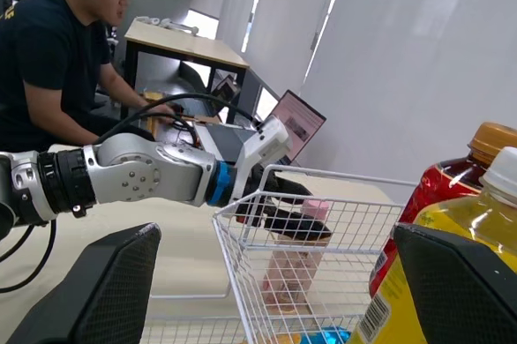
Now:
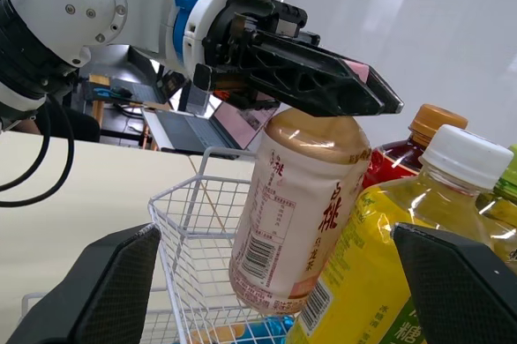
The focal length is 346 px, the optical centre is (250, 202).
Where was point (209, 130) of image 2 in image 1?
hidden
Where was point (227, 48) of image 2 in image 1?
moved
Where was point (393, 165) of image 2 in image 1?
[452, 182]
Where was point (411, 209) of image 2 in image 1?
[472, 228]
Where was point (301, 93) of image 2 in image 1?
moved
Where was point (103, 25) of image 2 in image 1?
moved
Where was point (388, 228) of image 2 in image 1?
hidden
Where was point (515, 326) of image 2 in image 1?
on the gripper
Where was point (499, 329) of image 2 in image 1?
on the gripper
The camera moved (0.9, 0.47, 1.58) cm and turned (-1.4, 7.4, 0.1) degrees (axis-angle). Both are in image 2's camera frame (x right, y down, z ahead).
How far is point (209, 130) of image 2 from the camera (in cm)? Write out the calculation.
Match in image 1: hidden, so can't triangulate
Depth by eye ~ 113.2 cm
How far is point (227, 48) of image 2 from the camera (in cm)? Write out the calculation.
Match in image 1: it moved, so can't triangulate
Depth by eye ~ 18.9 cm
